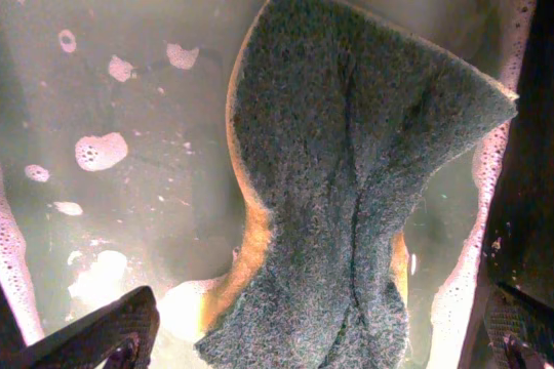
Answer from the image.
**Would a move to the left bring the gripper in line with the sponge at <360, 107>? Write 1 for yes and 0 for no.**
0

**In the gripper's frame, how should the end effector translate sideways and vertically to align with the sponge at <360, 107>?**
right 0.4 inches and up 2.0 inches

